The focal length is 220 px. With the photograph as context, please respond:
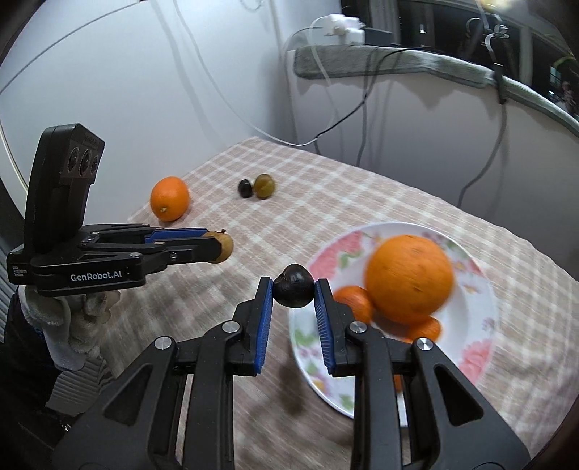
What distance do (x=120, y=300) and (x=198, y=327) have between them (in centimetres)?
13.6

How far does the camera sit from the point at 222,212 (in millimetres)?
311

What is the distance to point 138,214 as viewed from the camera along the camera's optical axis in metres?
0.351

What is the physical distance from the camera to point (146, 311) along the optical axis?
205 mm

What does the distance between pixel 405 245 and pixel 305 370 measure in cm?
11.5

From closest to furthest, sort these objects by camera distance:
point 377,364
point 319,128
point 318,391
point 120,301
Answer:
point 377,364
point 318,391
point 120,301
point 319,128

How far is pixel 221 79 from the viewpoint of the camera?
38.1cm

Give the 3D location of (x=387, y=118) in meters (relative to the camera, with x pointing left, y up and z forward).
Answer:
(-0.201, 0.230, 0.393)

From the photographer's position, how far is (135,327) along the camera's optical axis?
19.1 centimetres

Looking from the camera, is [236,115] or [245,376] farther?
[236,115]

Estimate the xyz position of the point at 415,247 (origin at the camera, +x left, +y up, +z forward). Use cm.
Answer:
(-9.3, -1.4, 14.7)

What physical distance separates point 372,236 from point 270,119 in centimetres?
45.9

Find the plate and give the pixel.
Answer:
[481,289]

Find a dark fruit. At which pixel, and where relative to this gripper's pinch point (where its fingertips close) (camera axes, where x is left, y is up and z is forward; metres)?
(292,285), offset (0.000, 0.006, -0.013)

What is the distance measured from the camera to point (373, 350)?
6.5 centimetres

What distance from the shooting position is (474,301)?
0.139 meters

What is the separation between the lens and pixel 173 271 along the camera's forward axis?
0.802 ft

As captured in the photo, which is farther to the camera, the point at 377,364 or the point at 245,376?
the point at 245,376

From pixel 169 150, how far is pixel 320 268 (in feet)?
1.240
